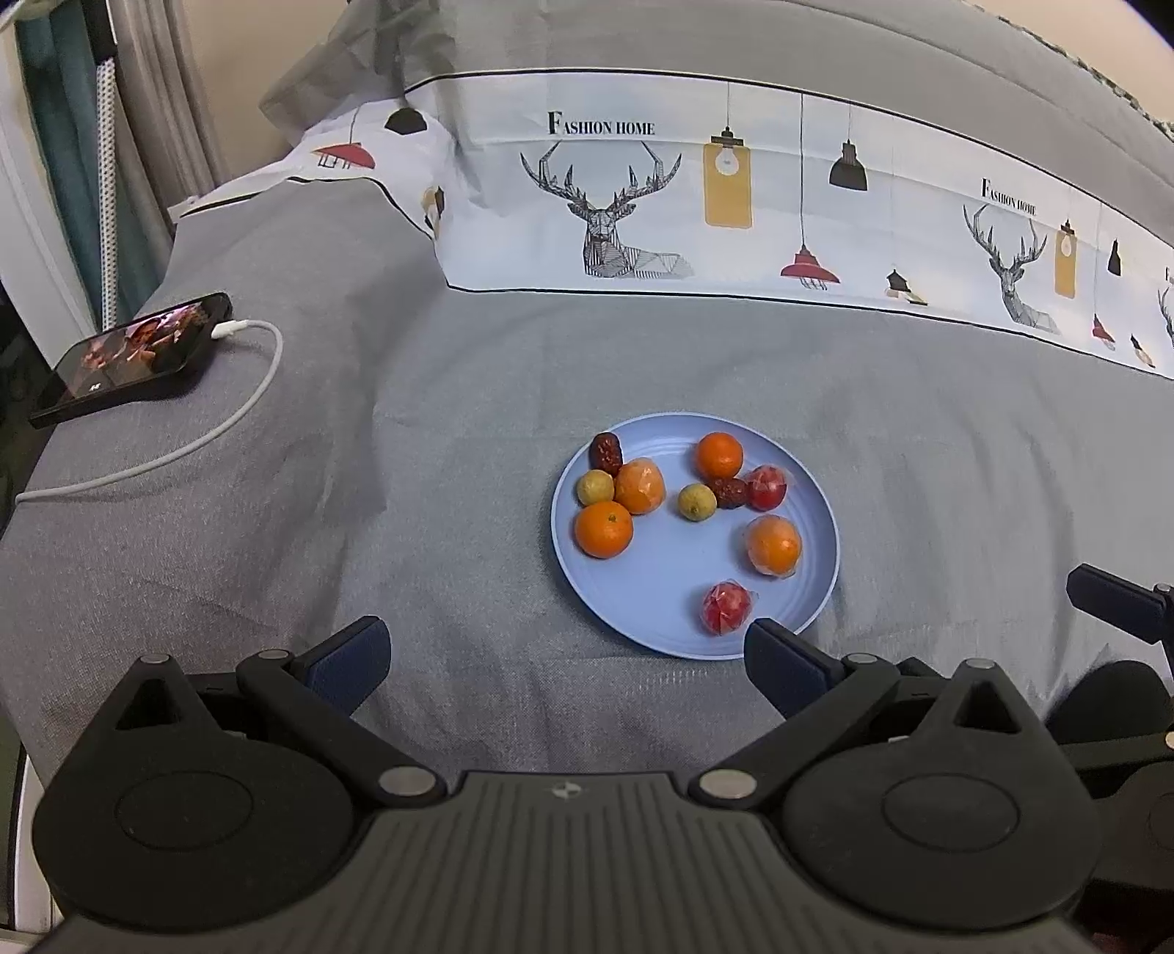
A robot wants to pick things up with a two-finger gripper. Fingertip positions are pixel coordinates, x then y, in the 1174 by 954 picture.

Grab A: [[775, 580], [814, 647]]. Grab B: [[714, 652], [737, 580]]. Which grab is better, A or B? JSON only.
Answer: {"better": "B", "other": "misses"}

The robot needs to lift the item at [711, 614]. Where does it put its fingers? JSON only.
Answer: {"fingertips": [[689, 594], [756, 632]]}

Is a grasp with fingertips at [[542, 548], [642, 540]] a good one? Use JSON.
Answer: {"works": true}

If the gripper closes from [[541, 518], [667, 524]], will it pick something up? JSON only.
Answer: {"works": true}

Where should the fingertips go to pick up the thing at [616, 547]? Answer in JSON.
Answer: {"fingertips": [[536, 551], [648, 548]]}

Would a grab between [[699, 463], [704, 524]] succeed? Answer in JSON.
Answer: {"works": false, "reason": "blocked"}

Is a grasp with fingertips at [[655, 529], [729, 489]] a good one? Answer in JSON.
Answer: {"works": false, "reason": "blocked"}

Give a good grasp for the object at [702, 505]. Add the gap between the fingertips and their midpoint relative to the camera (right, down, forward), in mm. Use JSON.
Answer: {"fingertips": [[690, 480], [704, 539]], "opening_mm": 52, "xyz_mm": [89, 13, 380]}

